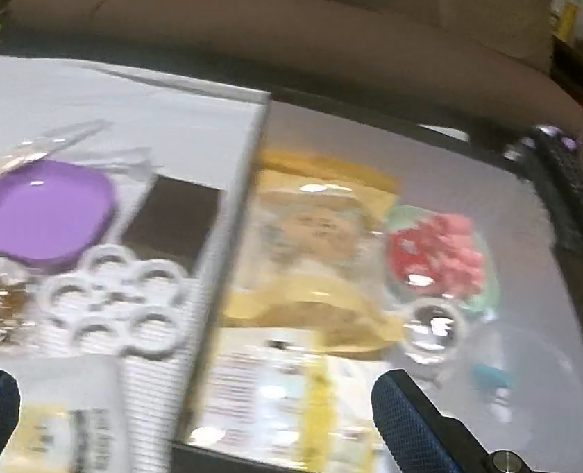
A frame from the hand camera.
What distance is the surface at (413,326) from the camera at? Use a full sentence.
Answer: The distance between the camera and the surface at (413,326) comes out to 326 millimetres.
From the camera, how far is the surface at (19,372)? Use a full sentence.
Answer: Looking through the camera, the surface at (19,372) is about 216 millimetres away.
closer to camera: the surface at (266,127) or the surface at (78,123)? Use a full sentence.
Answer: When the surface at (266,127) and the surface at (78,123) are compared by distance to the camera, the closer is the surface at (266,127).
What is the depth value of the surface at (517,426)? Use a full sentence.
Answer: The surface at (517,426) appears at a camera distance of 302 millimetres.
